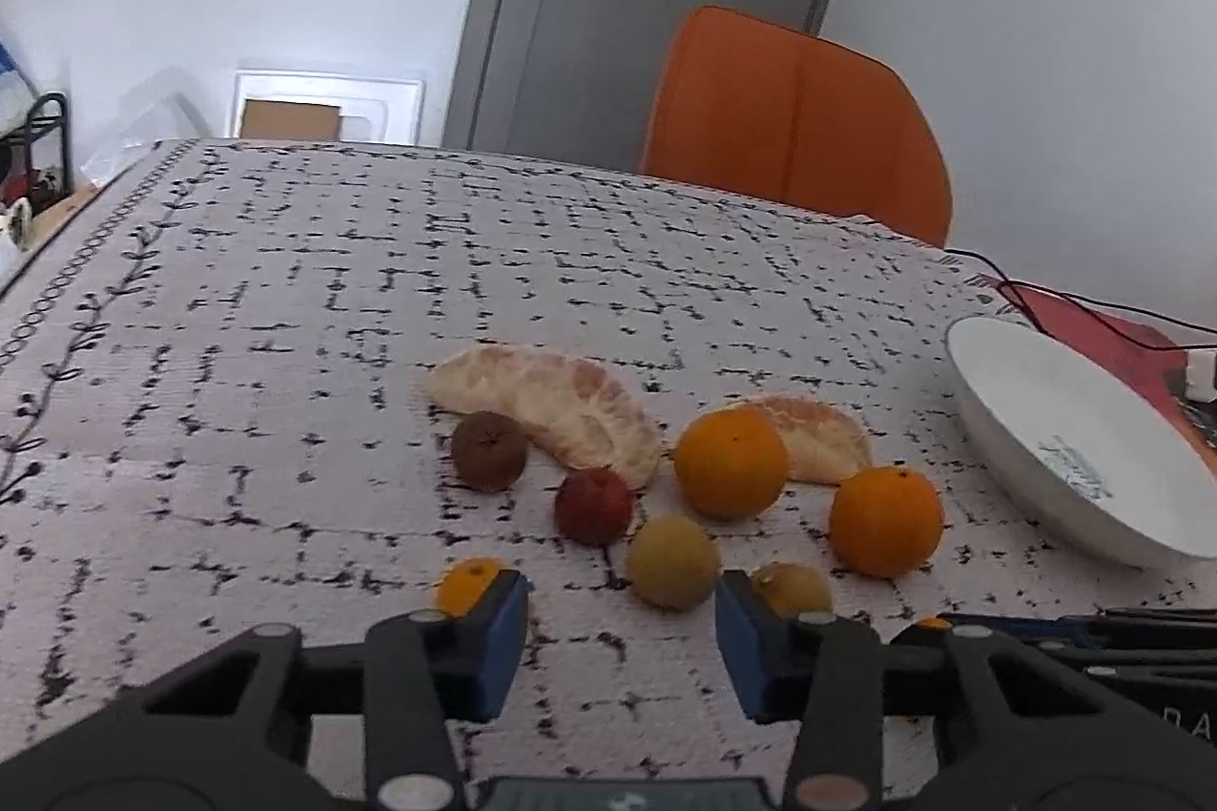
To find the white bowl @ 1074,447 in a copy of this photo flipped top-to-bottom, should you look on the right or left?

Right.

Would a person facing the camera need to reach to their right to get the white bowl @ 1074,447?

No.

